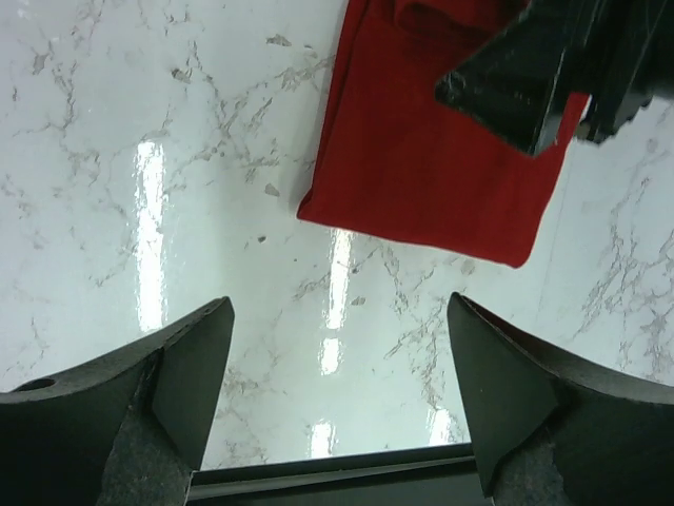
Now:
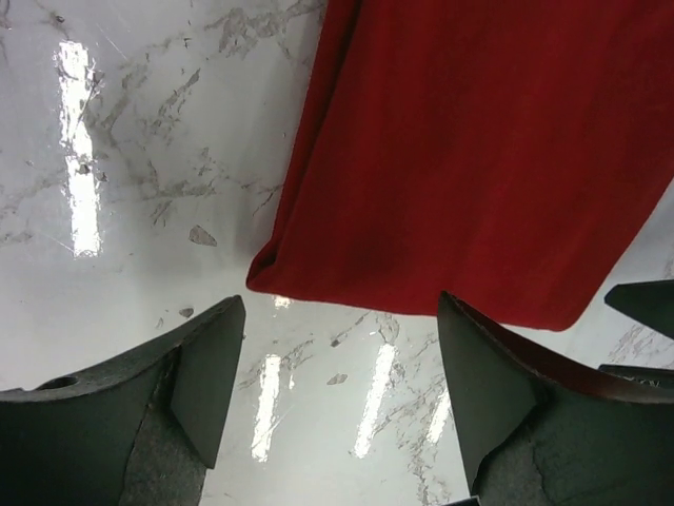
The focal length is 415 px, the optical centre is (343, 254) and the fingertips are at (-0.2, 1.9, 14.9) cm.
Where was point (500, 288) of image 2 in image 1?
[461, 227]
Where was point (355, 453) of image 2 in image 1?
[377, 372]
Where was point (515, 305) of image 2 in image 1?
[476, 242]
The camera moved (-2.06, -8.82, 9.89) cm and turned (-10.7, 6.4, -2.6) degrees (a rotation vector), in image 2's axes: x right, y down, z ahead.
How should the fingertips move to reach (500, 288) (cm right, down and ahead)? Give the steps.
Same point in image 1: (461, 227)
Lens distortion: small
Without the rotation = (461, 227) rotated by (10.7, -6.4, 2.6) degrees = (418, 153)
Shift in y = 153 - 288 = -135 px
Pixels from centre = 153 - 254 = -101 px
Depth = (focal length * move down - pixels from centre * move ahead) / shift = (415 * (-8.82) - (-101) * 9.89) / (-135) = (-3660.3 - (-998.89)) / (-135) = -2661.41 / (-135) = 19.7 cm
Right of the camera = (x - centre x) * depth / focal length = (500 - 343) * 19.7 / 415 = 7.5 cm
Down from the camera = (y - centre y) * depth / focal length = (288 - 254) * 19.7 / 415 = 1.6 cm
Offset = (right, down, depth) - fingertips = (7.5, 1.6, 19.7) - (-0.2, 1.9, 14.9) = (7.7, -0.3, 4.8) cm
Between the fingers? no
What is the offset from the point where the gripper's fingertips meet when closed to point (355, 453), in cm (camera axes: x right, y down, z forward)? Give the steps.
Same point in image 1: (377, 372)
Lens distortion: small
Without the rotation = (377, 372) rotated by (10.7, -6.4, 2.6) degrees = (327, 292)
Shift in y = 292 - 453 = -161 px
Pixels from centre = 292 - 254 = 38 px
Depth = (focal length * move down - pixels from centre * move ahead) / shift = (415 * (-8.82) - 38 * 9.89) / (-161) = (-3660.3 - 375.82) / (-161) = -4036.12 / (-161) = 25.1 cm
Right of the camera = (x - centre x) * depth / focal length = (355 - 343) * 25.1 / 415 = 0.7 cm
Down from the camera = (y - centre y) * depth / focal length = (453 - 254) * 25.1 / 415 = 12.0 cm
Offset = (right, down, depth) - fingertips = (0.7, 12.0, 25.1) - (-0.2, 1.9, 14.9) = (0.9, 10.1, 10.2) cm
Between the fingers? no
